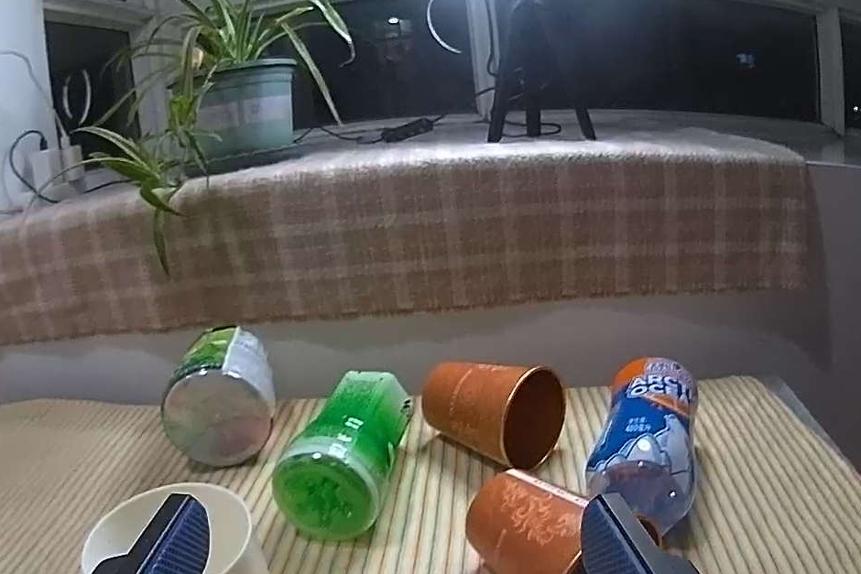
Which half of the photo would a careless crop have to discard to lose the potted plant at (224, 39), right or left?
Left.
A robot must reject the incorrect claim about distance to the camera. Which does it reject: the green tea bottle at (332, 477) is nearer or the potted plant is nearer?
The potted plant is nearer.
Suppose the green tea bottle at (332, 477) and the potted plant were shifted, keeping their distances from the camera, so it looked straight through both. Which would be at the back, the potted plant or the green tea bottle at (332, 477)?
The potted plant.
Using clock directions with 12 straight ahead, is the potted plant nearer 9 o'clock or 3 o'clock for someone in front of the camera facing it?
3 o'clock.
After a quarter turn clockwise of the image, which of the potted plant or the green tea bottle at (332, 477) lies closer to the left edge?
The green tea bottle.
